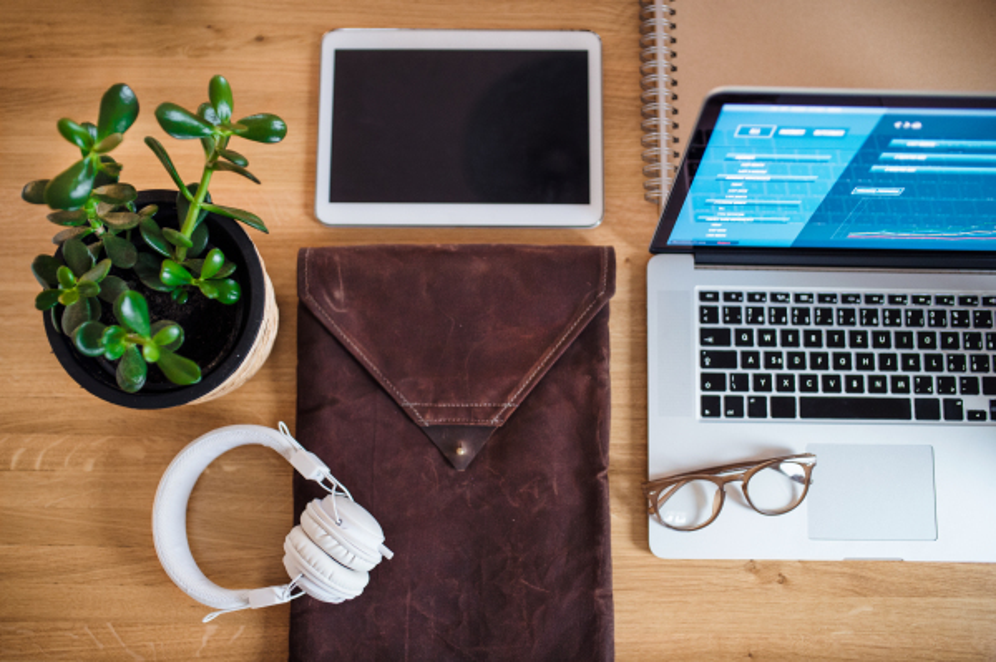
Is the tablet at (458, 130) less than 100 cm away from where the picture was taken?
Yes.
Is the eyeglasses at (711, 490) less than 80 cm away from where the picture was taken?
Yes.
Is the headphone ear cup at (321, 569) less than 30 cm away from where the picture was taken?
No.
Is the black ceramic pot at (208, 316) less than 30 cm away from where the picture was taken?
No.
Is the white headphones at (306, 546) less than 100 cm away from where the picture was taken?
Yes.
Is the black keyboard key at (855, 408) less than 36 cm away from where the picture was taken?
No.
